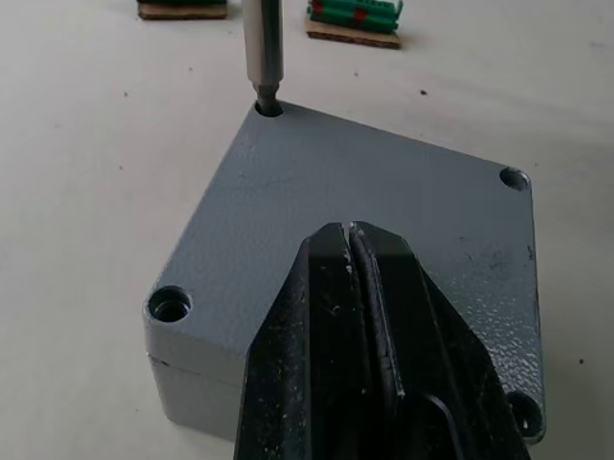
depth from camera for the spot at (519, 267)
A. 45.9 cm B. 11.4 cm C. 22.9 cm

B

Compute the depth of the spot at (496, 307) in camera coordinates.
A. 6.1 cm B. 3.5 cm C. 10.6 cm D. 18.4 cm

C

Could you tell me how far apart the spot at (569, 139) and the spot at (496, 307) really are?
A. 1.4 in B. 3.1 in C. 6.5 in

C

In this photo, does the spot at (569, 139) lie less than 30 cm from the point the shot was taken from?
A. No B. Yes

B

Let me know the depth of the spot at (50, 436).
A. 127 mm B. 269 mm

A

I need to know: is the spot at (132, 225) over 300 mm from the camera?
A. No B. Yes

A

